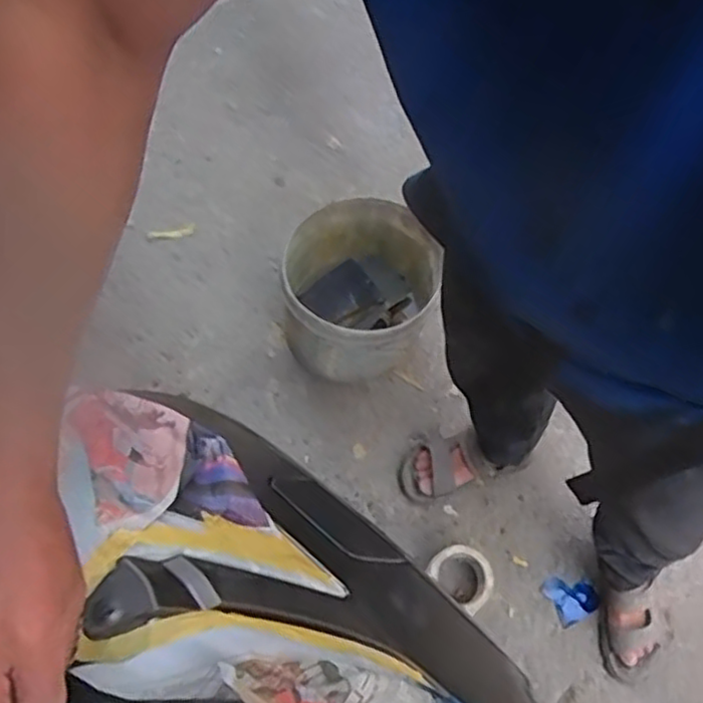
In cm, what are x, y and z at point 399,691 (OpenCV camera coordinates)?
(3.3, 22.9, 47.6)

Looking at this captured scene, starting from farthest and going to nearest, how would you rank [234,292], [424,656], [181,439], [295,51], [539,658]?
1. [295,51]
2. [234,292]
3. [539,658]
4. [424,656]
5. [181,439]

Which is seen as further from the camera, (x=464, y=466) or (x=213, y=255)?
(x=213, y=255)

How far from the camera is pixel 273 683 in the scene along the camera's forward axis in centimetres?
40.0

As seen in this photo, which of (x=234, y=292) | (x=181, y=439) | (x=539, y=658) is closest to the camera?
(x=181, y=439)

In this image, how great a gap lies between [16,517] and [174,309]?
96.8cm

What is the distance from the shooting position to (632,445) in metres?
0.594

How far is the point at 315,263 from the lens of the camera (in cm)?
130.2

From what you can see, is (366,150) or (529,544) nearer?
(529,544)

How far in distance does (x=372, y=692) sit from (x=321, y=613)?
12.0 centimetres

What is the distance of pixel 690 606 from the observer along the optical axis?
1.177m

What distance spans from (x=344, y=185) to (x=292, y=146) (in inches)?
5.56

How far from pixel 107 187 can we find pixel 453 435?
1001 mm

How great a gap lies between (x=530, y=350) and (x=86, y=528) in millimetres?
315

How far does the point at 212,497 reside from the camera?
52.2 cm

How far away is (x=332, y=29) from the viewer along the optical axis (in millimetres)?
1595

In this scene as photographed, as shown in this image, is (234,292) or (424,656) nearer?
(424,656)

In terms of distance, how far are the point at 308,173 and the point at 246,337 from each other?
43.0 centimetres

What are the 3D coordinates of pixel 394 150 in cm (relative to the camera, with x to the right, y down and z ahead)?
(9.9, -46.6, 159.9)

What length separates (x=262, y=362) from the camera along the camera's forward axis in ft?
4.272

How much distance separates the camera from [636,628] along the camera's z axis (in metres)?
1.115

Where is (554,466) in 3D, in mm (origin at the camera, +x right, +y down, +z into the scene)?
(375, 211, 1274)

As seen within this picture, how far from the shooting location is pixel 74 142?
317 millimetres
